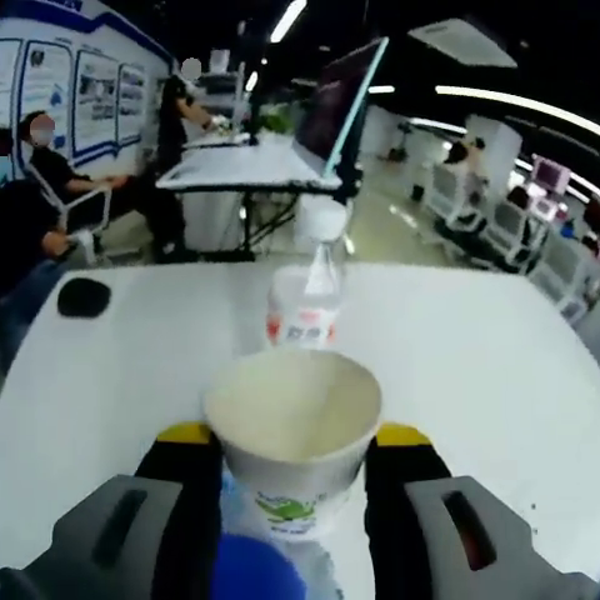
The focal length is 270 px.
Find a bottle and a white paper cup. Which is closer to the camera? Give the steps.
Bottle: at (306, 293), depth ~ 17.8 cm
White paper cup: at (293, 413), depth ~ 8.4 cm
Comparison: 8.4 < 17.8
Answer: white paper cup
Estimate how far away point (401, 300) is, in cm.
40.2
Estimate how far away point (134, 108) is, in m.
2.339
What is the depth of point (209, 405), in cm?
8.8
